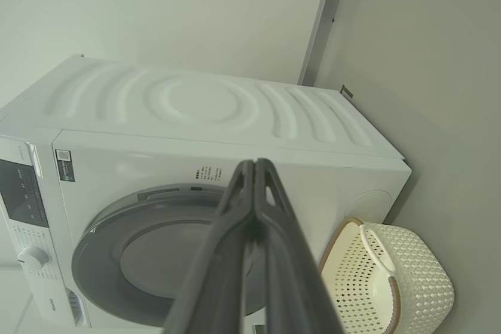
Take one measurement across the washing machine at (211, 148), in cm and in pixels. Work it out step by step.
Physical size ≈ 85.1 cm
Opposite edges: (12, 239), (337, 92)
Size in the image = √((337 − 12)² + (239 − 92)²) = 357 px
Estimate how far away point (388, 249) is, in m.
0.53
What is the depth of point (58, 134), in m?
0.49
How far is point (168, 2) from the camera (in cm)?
99.3
